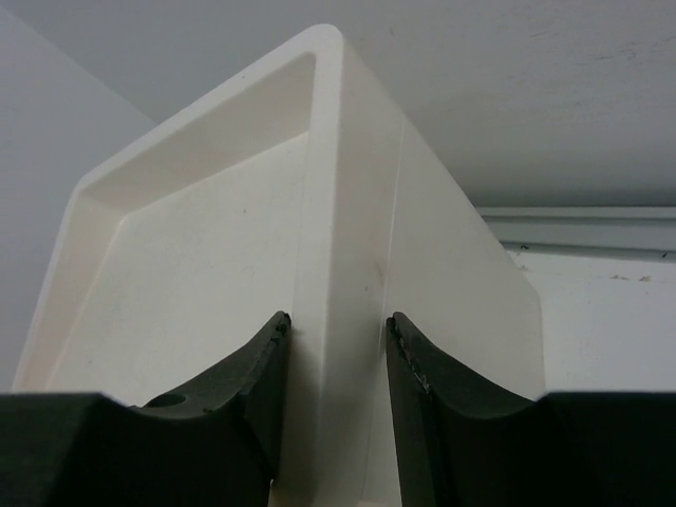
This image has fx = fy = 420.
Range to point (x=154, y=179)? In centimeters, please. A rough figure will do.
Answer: Approx. 27cm.
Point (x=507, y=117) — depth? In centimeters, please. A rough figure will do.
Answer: Approx. 33cm.
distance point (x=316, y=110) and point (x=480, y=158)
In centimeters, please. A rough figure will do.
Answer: Approx. 28cm.
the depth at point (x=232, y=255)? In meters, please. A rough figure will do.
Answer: Approx. 0.21m.
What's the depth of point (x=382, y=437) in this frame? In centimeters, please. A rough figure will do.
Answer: Approx. 13cm.
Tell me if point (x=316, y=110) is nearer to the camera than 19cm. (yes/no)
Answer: Yes.
